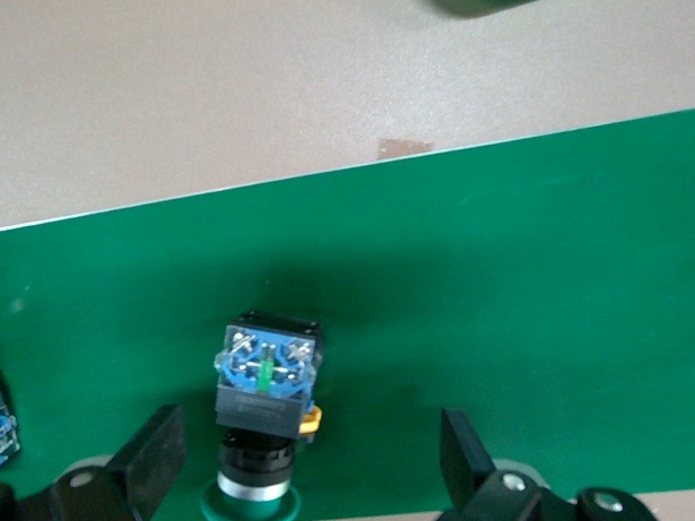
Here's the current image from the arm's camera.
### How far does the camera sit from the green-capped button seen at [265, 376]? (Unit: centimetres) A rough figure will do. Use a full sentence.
The estimated depth of the green-capped button seen at [265, 376] from the camera is 15 centimetres.

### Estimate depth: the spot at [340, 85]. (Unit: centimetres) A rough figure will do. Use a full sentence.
In this image, the depth of the spot at [340, 85] is roughly 23 centimetres.

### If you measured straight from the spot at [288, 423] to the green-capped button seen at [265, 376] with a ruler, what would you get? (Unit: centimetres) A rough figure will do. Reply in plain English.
Straight-line distance, the spot at [288, 423] to the green-capped button seen at [265, 376]: 2 centimetres.

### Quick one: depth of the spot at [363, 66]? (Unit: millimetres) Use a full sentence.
The spot at [363, 66] sits 229 millimetres from the camera.

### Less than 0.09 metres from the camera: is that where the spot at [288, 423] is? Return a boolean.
False

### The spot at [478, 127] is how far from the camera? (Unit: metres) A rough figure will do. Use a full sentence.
The estimated depth of the spot at [478, 127] from the camera is 0.23 metres.

